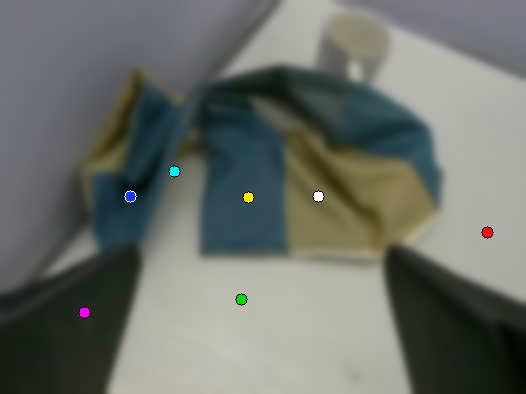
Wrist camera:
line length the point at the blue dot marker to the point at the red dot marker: 15.4 inches.
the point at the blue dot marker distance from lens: 15.9 inches.
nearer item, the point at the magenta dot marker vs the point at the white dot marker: The point at the magenta dot marker.
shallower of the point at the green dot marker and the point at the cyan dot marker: The point at the green dot marker.
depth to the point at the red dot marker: 18.2 inches.
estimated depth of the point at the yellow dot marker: 17.2 inches.
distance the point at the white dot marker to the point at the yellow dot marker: 2.9 inches.
